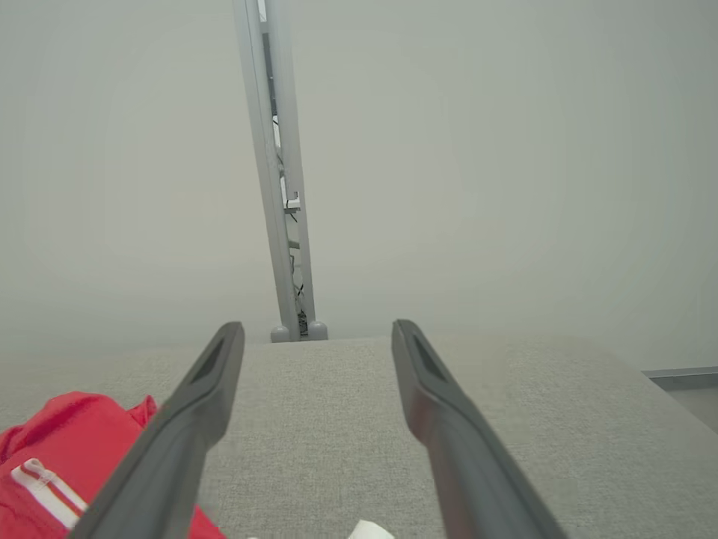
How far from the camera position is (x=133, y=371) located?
37.6 cm

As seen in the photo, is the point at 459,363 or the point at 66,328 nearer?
the point at 459,363

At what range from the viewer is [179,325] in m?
0.700

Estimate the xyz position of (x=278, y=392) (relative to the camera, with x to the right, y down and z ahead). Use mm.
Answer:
(-76, 118, 336)

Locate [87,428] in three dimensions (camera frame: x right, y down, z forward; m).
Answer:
(-0.192, 0.113, 0.230)

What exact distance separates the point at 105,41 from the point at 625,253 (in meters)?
0.946

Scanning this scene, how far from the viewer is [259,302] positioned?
0.705 metres

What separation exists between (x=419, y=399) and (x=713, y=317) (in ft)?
3.259

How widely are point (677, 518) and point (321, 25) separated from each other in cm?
66.8

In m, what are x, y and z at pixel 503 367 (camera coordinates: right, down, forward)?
(0.144, 0.100, 0.380)

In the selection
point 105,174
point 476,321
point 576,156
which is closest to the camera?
point 105,174

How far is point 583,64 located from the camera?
2.022 feet

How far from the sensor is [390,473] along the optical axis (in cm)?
25.0

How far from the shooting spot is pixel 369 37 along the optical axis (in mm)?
581

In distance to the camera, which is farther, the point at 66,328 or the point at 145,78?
the point at 66,328

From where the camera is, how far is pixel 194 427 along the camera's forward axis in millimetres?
68

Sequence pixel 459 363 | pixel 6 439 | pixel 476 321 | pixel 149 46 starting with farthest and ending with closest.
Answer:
pixel 476 321
pixel 149 46
pixel 459 363
pixel 6 439

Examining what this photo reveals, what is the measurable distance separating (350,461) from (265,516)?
0.230 ft

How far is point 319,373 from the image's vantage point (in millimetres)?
370

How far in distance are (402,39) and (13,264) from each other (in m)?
0.794

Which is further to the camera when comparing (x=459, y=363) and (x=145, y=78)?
(x=145, y=78)

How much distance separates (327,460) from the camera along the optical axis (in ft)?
0.845

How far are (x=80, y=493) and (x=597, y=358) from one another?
0.478 meters
